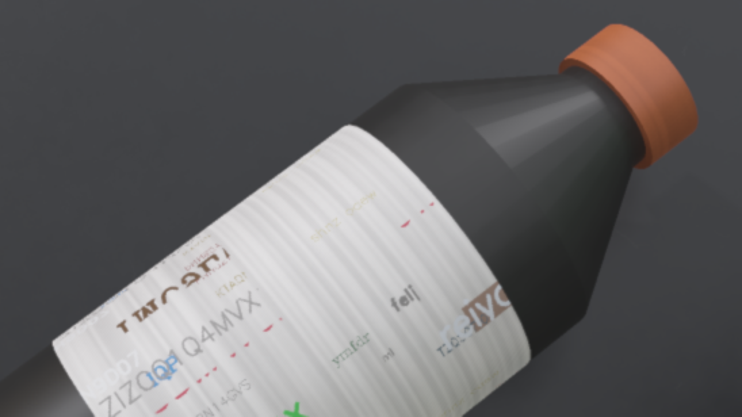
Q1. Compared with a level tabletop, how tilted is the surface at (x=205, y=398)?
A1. 1°.

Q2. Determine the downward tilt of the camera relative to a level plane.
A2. 76°.

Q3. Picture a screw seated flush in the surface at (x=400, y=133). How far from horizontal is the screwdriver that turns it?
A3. 53°.

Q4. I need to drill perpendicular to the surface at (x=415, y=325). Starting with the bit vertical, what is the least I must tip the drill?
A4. 26°.

